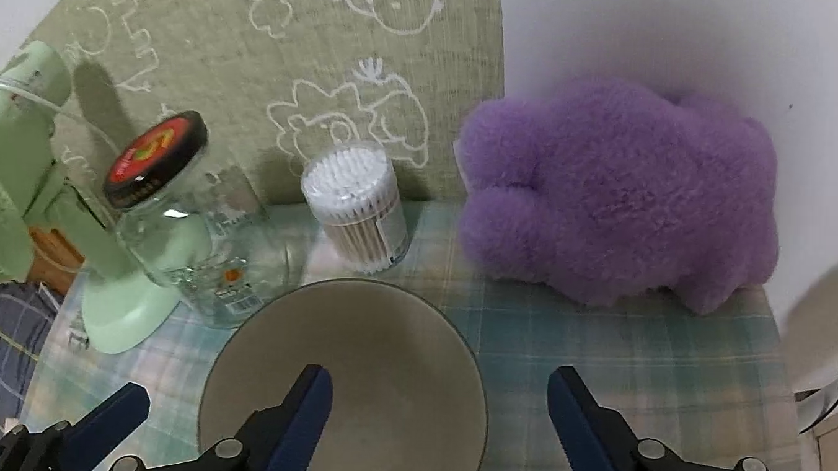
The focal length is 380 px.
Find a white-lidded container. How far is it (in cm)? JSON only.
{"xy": [350, 185], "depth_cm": 21.3}
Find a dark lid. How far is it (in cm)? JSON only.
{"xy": [154, 157], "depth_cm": 14.6}
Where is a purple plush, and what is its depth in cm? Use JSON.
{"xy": [605, 191], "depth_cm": 18.1}
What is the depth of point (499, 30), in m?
0.191
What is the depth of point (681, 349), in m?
0.199
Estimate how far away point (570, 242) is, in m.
0.198
